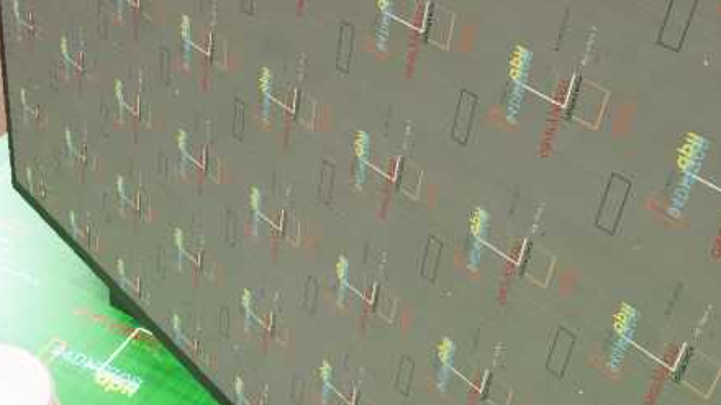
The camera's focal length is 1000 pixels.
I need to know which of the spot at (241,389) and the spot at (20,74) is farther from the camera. The spot at (20,74) is further.
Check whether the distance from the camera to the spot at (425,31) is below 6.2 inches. no
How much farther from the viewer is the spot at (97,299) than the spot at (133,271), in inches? Roughly 5.6 inches.
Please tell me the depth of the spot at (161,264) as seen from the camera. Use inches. I'd estimate 19.6 inches.
